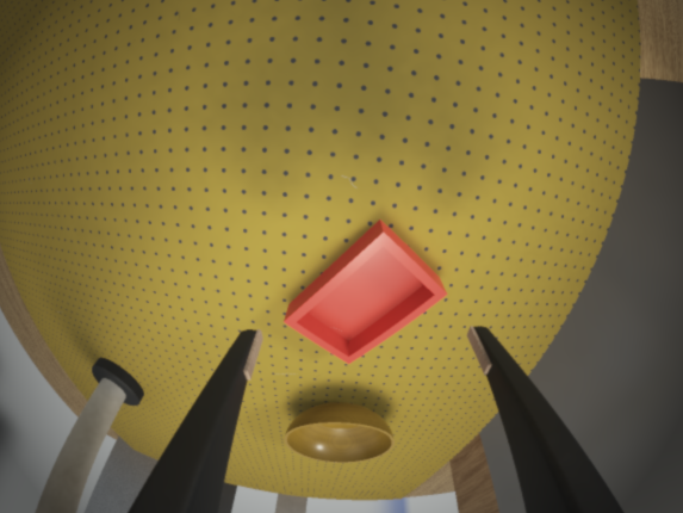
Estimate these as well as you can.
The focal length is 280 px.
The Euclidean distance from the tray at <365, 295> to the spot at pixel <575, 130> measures 0.198 metres.
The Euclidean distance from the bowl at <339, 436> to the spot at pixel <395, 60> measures 0.371 metres.
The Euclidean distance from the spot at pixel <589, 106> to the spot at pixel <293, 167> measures 0.217 metres.
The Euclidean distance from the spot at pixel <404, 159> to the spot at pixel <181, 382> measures 0.333 metres.
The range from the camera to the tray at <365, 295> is 0.198 metres.
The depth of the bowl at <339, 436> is 0.295 metres.
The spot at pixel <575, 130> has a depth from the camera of 0.135 metres.
